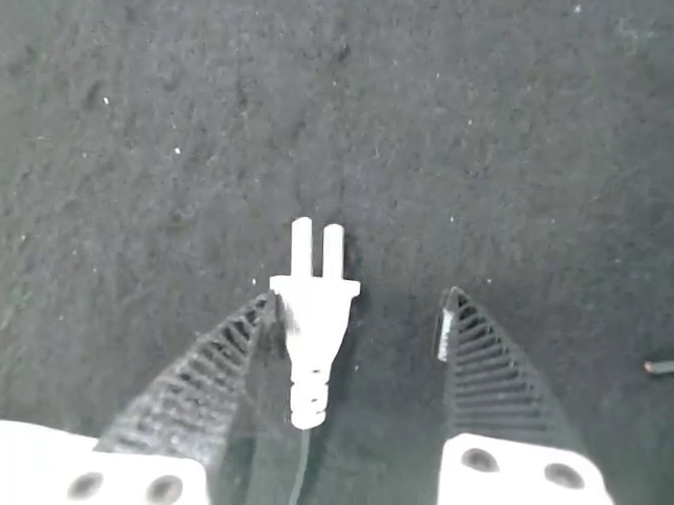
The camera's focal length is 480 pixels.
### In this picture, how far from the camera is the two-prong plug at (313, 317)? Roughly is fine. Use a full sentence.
Seen from the camera, the two-prong plug at (313, 317) lies at a depth of 11 cm.

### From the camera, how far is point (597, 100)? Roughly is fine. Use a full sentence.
Seen from the camera, point (597, 100) lies at a depth of 13 cm.

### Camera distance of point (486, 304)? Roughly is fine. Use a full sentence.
Point (486, 304) has a depth from the camera of 13 cm.

